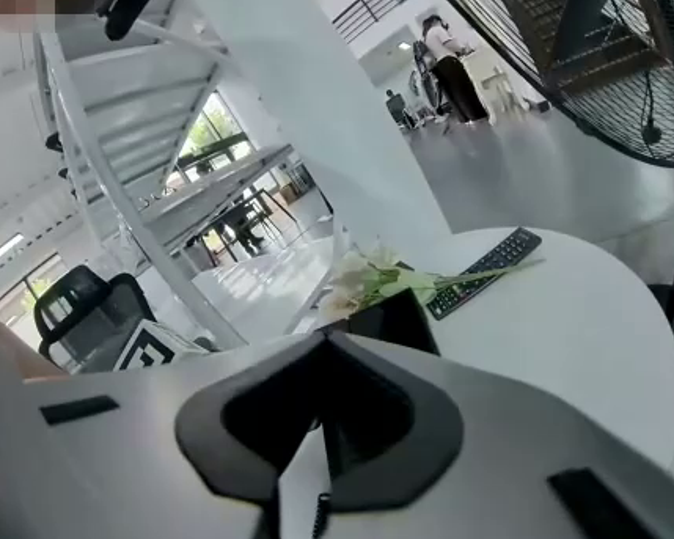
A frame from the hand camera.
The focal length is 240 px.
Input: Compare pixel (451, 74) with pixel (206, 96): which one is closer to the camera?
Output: pixel (206, 96)
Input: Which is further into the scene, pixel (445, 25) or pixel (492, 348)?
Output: pixel (445, 25)
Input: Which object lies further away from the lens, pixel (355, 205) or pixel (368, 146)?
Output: pixel (355, 205)
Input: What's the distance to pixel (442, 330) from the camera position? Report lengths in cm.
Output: 27.9
